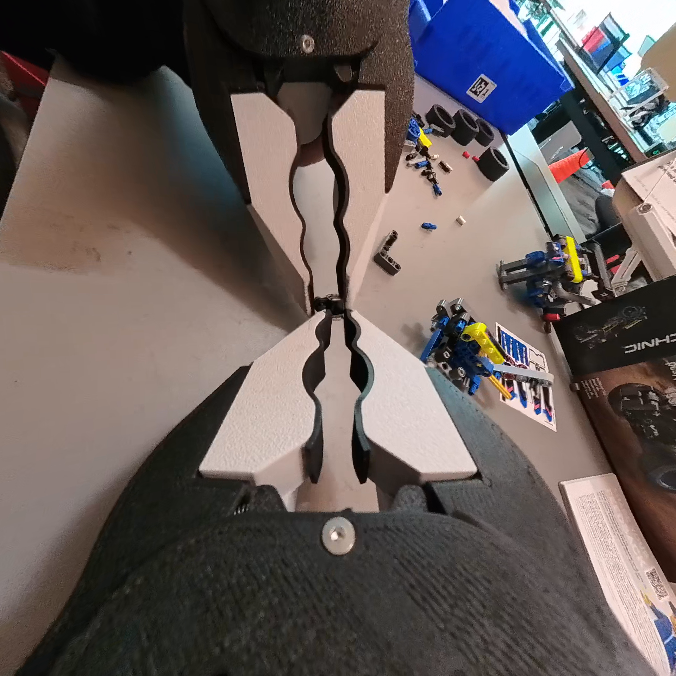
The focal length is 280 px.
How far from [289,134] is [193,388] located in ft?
0.403

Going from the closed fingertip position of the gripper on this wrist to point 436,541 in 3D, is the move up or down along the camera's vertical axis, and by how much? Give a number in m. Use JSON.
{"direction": "down", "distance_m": 0.050}

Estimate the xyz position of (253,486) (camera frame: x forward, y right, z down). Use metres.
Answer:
(0.062, -0.018, 0.032)

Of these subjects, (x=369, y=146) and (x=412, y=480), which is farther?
(x=369, y=146)

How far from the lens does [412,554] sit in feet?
0.156

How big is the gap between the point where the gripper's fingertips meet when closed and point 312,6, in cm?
12.0

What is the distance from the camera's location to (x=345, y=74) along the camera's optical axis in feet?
0.393

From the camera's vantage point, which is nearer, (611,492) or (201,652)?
(201,652)

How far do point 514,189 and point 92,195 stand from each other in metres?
0.545

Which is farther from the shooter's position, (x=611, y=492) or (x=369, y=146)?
(x=611, y=492)

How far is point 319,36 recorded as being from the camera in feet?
0.364

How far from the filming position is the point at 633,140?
130.5 cm

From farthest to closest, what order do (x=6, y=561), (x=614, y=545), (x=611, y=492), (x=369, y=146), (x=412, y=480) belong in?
(x=611, y=492) > (x=614, y=545) > (x=369, y=146) > (x=6, y=561) > (x=412, y=480)

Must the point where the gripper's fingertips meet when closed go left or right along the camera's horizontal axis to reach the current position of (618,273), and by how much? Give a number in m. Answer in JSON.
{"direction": "right", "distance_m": 0.430}

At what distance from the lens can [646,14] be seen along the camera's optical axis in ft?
11.691

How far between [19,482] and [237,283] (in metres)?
0.118

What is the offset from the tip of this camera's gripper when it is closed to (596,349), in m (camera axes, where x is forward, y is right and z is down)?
(0.148, 0.273, 0.026)

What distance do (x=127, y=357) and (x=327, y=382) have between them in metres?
0.100

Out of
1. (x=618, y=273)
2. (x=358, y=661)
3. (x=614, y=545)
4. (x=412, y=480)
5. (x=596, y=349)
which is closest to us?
(x=358, y=661)

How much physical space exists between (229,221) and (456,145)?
392 millimetres

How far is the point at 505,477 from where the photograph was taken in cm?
6.3

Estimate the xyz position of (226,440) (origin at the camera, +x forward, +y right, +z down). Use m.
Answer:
(0.070, -0.028, 0.025)

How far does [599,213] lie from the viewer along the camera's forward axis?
2.180 meters

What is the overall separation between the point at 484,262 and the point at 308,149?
240 mm

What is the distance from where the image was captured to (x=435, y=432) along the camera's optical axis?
7.2 centimetres

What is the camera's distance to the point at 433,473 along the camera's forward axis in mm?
63

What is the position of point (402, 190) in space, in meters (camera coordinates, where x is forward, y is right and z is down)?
(0.294, 0.067, -0.153)
